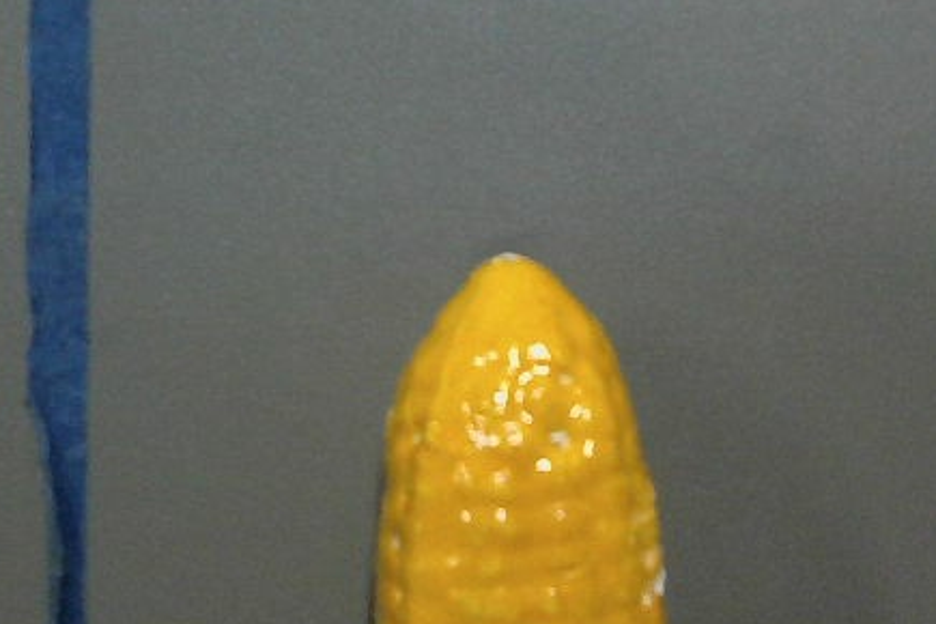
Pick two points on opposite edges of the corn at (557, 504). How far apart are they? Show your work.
True span: about 3.5 cm
Edges: (381, 517), (653, 498)
Span in pixels = sqrt((653 - 381)^2 + (517 - 498)^2) = 273 px
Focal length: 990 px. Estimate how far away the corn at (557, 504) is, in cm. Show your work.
Depth = focal length * true span / span in pixels = 990 * 3.5 / 273 = 12.7 cm
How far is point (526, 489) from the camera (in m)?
0.122
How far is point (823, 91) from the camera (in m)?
0.160
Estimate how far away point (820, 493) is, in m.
0.159
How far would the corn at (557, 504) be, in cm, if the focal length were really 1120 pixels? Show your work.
Depth = focal length * true span / span in pixels = 1120 * 3.5 / 273 = 14.4 cm
